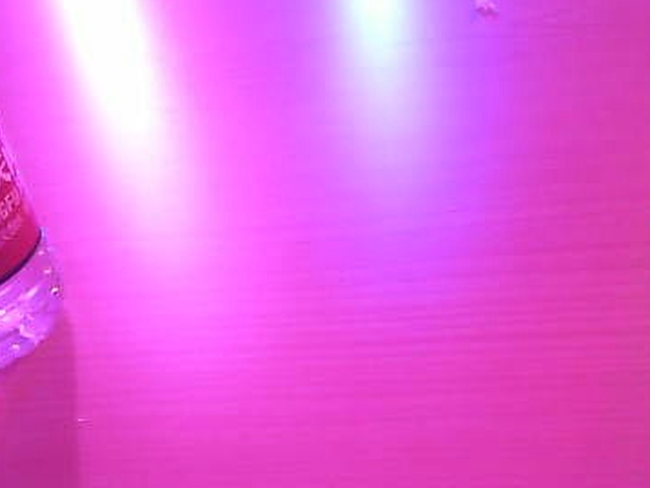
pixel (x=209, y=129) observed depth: 420 millimetres.
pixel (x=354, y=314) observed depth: 297 millimetres.
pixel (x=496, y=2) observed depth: 504 millimetres.
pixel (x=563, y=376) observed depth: 265 millimetres.
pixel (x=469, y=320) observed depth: 290 millimetres.
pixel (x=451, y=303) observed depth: 297 millimetres.
